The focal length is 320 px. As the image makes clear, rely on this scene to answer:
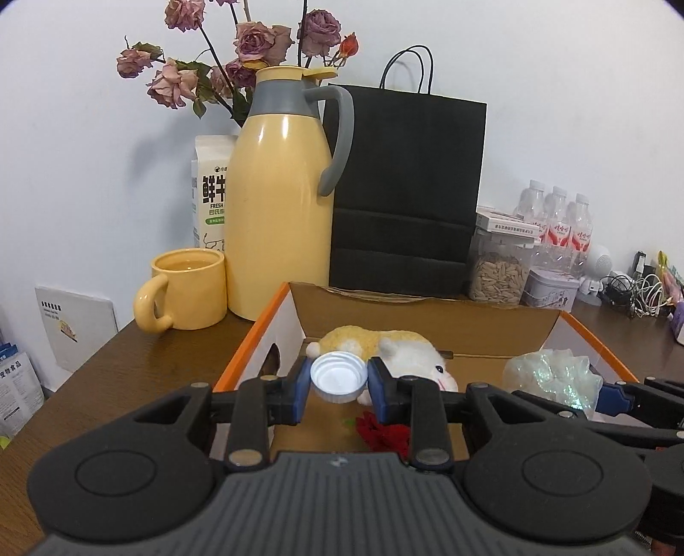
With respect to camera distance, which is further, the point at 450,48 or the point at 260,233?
the point at 450,48

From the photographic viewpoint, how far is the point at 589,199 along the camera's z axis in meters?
0.535

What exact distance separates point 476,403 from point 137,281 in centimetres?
80.1

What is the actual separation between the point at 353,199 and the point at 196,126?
371 mm

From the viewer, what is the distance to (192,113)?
0.533m

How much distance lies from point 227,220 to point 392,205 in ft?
0.810

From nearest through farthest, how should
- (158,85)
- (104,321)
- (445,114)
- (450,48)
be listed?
1. (158,85)
2. (445,114)
3. (450,48)
4. (104,321)

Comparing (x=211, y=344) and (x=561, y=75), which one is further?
(x=561, y=75)

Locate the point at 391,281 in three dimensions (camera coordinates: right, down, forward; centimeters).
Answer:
(8.3, -0.7, 50.9)

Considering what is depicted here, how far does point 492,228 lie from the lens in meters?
0.424

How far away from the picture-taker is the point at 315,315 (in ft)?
1.108

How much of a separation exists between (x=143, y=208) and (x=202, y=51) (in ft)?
1.214

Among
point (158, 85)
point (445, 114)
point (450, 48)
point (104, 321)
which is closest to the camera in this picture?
point (158, 85)

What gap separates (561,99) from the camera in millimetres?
465

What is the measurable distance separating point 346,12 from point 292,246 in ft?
1.613

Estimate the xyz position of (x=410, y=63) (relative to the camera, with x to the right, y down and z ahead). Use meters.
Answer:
(0.131, -0.411, 0.479)

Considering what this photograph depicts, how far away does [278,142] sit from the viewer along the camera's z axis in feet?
1.052

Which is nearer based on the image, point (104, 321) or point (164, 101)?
point (164, 101)

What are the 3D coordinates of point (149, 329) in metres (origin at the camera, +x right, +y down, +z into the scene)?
(-0.209, 0.049, 0.304)

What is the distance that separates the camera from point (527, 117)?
493 mm

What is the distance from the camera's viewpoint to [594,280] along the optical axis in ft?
1.796

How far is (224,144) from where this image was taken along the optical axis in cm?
41.9

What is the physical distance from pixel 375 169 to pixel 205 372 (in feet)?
1.202
